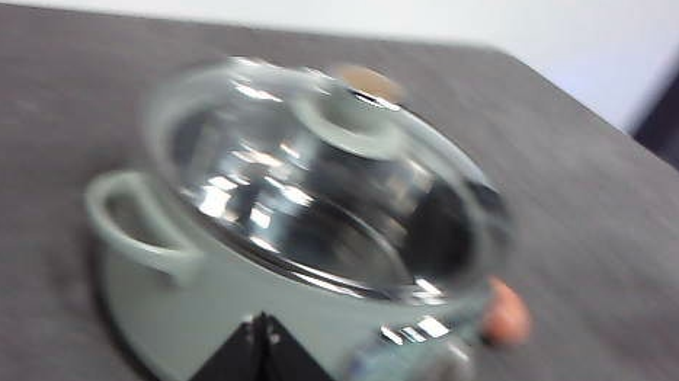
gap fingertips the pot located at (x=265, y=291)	19 centimetres
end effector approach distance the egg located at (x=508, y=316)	34 centimetres
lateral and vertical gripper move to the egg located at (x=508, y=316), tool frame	Right: 19 centimetres and down: 19 centimetres
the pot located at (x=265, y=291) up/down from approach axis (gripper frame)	Down: 8 centimetres
